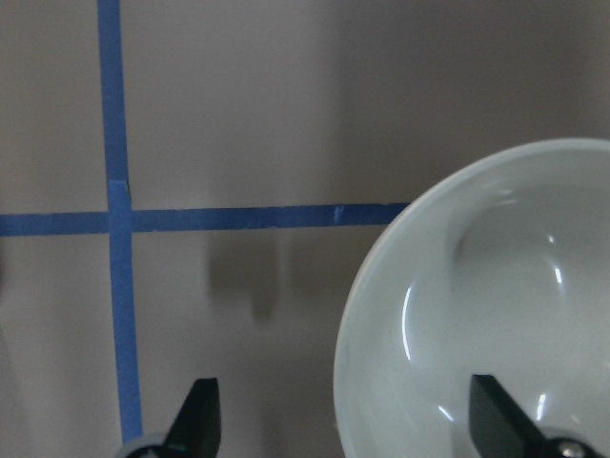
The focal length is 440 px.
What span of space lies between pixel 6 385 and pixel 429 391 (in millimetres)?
187

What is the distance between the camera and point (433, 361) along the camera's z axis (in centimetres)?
19.9

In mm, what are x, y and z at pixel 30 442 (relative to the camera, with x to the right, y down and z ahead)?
(-124, 95, 195)

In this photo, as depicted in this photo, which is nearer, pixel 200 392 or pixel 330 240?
pixel 200 392

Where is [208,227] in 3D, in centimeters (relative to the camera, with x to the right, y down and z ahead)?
(-4.4, 0.0, 19.1)

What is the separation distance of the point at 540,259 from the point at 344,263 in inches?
3.45

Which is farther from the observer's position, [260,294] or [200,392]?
[260,294]

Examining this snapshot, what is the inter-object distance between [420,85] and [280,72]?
60mm

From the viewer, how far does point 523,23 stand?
0.622ft

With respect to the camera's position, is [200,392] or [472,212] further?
[472,212]

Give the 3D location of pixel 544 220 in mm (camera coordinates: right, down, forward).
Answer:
(101, -3, 189)

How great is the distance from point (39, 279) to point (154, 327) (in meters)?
0.053

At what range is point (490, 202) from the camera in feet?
0.612

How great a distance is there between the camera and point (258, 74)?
0.186 metres

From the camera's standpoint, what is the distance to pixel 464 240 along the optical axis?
0.634 ft

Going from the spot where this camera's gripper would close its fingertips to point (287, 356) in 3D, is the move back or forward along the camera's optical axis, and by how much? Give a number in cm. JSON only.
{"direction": "forward", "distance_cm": 3.7}

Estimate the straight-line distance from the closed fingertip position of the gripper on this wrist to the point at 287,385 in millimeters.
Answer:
46

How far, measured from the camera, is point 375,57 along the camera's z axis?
18.8 cm

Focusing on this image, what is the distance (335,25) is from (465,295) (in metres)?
0.130

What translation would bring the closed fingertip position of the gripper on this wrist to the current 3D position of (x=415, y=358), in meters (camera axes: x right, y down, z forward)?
(0.036, 0.000, 0.038)

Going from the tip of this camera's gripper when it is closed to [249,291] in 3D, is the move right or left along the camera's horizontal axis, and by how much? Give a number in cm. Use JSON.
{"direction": "left", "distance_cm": 3.8}

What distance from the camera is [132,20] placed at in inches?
7.13

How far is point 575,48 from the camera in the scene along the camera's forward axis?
0.192 m

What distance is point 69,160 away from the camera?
0.185 m

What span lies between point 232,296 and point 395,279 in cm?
7.2
